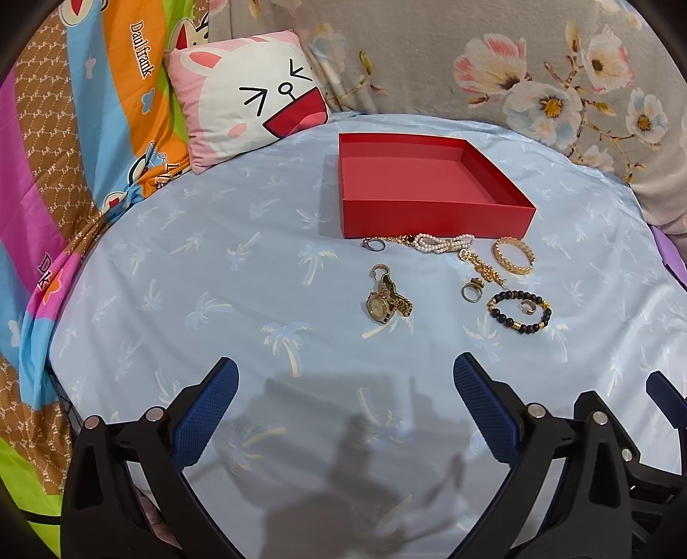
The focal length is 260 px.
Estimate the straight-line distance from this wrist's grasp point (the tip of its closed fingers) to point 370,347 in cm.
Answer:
8.0

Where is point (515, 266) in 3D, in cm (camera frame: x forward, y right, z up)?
(24.9, 19.2, 1.4)

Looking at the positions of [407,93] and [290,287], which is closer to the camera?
[290,287]

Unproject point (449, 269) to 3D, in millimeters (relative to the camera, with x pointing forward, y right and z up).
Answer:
(258, 110, 10)

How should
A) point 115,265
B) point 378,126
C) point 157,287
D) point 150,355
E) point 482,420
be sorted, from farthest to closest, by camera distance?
point 378,126
point 115,265
point 157,287
point 150,355
point 482,420

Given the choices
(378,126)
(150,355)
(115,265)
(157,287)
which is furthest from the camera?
(378,126)

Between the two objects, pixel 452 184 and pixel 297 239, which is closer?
pixel 297 239

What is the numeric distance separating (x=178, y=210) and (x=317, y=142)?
31.7cm

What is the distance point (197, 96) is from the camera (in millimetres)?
387

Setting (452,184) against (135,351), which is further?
(452,184)

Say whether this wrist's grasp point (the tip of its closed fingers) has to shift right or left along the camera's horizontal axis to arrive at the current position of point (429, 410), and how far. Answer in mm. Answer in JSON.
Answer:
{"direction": "right", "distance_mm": 62}

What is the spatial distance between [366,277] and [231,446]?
190 millimetres

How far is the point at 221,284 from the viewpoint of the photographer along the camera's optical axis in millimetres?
253

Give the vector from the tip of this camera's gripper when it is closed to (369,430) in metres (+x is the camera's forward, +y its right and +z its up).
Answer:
(0.030, 0.018, -0.069)

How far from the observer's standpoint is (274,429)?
16.1 centimetres

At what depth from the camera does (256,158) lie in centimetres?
47.7

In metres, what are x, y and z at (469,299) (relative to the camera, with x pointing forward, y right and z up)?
(0.232, 0.120, -0.019)

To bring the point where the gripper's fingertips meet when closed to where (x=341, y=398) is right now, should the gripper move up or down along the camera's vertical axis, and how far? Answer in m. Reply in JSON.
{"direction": "down", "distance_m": 0.051}

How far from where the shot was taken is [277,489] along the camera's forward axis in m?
0.132

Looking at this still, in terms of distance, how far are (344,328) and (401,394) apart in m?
0.073

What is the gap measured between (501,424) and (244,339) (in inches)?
7.80

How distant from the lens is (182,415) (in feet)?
0.211

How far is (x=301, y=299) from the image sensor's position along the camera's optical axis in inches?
9.37

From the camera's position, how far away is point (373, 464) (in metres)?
0.144

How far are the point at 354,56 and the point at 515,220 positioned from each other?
1.851 feet

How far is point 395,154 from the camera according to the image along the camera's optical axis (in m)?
0.442

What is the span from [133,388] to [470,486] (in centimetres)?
28.6
